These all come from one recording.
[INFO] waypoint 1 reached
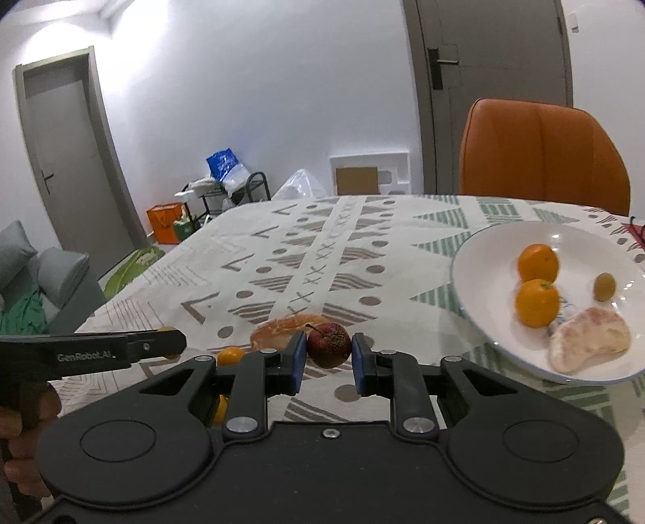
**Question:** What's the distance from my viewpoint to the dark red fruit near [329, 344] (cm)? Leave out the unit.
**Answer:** 12.7

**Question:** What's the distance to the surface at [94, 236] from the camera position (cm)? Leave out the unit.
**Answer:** 196.2

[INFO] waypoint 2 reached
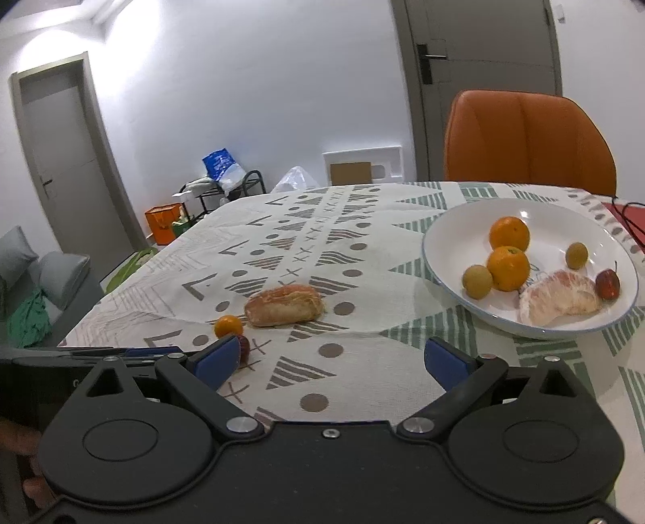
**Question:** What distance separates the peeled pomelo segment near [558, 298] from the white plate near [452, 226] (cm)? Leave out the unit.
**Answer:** 12.9

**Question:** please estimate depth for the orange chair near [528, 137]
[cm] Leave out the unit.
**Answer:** 56.8

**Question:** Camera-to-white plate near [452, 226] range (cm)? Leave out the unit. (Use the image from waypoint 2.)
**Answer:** 27.9

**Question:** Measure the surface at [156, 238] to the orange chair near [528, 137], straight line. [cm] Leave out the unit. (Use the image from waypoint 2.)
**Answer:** 273.0

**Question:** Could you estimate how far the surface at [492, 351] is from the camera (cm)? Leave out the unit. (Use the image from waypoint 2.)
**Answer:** 18.4

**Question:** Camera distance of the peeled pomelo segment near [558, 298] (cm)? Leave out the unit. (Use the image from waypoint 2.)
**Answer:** 18.2

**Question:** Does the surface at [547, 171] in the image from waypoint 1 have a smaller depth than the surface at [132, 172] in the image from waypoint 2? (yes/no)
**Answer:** yes

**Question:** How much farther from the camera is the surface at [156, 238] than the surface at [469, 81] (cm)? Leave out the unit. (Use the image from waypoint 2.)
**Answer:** 115.2

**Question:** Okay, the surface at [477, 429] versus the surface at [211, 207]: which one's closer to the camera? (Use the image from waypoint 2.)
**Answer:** surface at [477, 429]

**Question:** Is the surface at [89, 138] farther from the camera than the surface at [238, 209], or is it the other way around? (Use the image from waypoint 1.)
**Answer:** surface at [89, 138]

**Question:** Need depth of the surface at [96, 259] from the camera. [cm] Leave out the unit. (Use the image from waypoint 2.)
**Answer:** 201.7

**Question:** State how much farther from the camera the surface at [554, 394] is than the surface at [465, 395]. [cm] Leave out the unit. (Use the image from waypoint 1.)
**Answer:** 8.2

